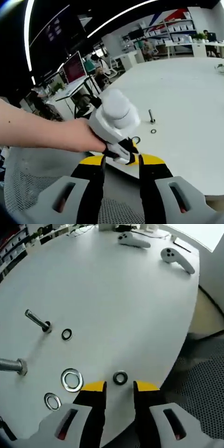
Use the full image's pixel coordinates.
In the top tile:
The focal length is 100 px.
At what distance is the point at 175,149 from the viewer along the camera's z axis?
0.219 meters

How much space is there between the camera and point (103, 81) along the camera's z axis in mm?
2551

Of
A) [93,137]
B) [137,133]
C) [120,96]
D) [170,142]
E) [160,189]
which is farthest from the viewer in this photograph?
[137,133]

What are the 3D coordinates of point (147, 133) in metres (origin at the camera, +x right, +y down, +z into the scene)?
(0.120, 0.072, 0.313)

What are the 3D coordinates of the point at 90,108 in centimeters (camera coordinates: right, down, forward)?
(-15.6, -2.9, 70.1)

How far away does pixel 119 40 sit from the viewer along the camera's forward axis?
13.977 feet

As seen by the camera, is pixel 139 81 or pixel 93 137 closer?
pixel 93 137

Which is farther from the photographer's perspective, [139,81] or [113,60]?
[113,60]

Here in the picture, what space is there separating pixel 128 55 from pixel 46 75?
4.000 m

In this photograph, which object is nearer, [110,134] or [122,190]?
[110,134]

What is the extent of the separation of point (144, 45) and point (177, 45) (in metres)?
1.696

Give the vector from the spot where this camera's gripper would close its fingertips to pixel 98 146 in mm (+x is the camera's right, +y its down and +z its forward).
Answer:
(-42, 6, 40)

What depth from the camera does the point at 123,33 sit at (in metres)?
3.921

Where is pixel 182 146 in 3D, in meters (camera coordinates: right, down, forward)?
(0.194, 0.098, 0.211)

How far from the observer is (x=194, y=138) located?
0.670 ft

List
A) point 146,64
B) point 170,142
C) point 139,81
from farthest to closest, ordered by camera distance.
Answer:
1. point 146,64
2. point 139,81
3. point 170,142

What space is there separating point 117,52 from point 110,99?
218.78 inches

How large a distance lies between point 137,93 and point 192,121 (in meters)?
0.368

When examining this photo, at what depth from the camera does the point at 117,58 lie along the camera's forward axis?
11.134 feet

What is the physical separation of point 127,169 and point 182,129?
0.690 feet

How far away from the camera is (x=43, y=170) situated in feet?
1.219

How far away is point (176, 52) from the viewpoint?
10.944 feet

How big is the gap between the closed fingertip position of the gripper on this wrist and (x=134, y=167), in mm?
157

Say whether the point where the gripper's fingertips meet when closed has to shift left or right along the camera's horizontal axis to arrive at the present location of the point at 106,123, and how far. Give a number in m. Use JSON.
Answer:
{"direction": "left", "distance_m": 0.026}

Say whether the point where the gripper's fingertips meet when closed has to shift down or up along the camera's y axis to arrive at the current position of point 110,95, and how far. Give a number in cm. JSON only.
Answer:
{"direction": "up", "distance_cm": 7.8}

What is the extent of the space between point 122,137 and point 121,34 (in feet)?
18.650

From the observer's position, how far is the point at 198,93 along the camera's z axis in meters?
0.315
